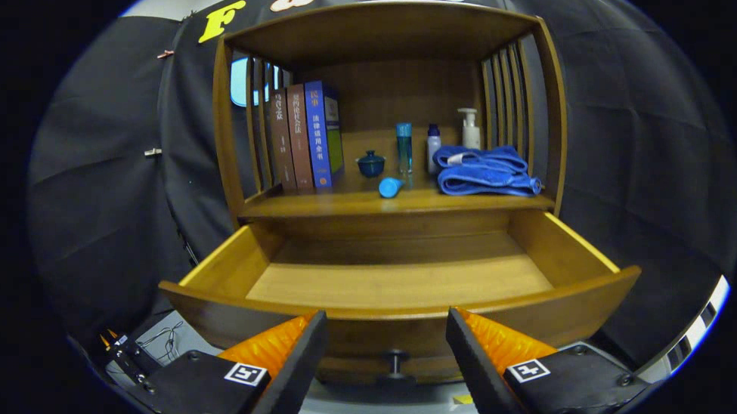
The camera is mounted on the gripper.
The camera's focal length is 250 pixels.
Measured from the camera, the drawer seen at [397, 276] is 0.40 m away.
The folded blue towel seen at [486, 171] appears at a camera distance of 0.38 m.
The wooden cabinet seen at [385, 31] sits 0.38 m from the camera.
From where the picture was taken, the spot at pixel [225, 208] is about 1.18 m away.
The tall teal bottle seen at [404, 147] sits 0.59 m from the camera.
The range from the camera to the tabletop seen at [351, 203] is 0.42 m.
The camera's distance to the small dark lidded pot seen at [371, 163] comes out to 0.59 m.
